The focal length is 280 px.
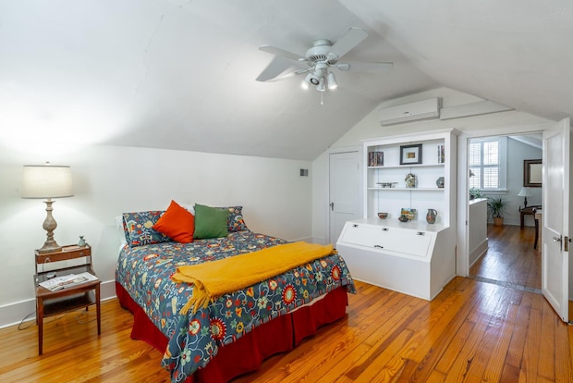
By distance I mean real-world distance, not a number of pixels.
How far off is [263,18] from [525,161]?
8244 mm

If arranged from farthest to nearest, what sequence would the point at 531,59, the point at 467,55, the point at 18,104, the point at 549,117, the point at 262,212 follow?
the point at 262,212 > the point at 549,117 > the point at 18,104 > the point at 467,55 > the point at 531,59

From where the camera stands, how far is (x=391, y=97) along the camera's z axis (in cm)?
421

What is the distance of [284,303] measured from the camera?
2037mm

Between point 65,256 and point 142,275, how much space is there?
0.96 m

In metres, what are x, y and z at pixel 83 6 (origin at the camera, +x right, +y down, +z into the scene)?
(-1.30, -1.19, 1.77)

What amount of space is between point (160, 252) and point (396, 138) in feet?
10.4

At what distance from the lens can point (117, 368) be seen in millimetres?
1941

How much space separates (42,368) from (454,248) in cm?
430

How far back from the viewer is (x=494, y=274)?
3.74 m

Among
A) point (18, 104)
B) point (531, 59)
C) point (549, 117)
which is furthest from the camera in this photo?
point (549, 117)

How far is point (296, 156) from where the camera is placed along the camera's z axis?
5019mm

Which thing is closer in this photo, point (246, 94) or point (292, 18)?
point (292, 18)

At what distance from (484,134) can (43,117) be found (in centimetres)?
477

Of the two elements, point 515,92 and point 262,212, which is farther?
point 262,212

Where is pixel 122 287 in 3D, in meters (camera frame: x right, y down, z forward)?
(-1.69, 0.98, 2.86)

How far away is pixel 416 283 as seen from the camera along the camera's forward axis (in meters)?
3.09

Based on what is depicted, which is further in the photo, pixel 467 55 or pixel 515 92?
pixel 515 92

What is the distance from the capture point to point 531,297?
9.87 feet

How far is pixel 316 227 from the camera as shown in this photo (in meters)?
5.50

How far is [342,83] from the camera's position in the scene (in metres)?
3.50

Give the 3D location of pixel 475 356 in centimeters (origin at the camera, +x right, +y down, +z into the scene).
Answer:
(139, 122, 205)

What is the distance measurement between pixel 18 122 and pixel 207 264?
6.99 feet
